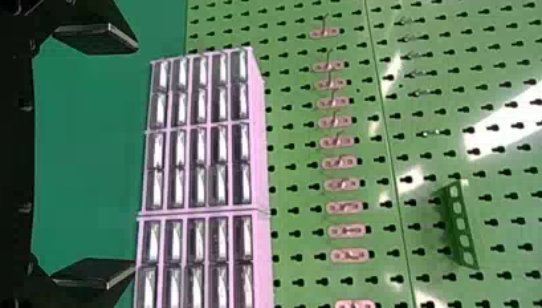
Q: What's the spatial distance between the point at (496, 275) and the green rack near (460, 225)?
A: 4.5in or so.
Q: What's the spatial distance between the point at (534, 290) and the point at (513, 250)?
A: 2.8in or so.
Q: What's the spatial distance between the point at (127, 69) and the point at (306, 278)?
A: 21.2in or so.
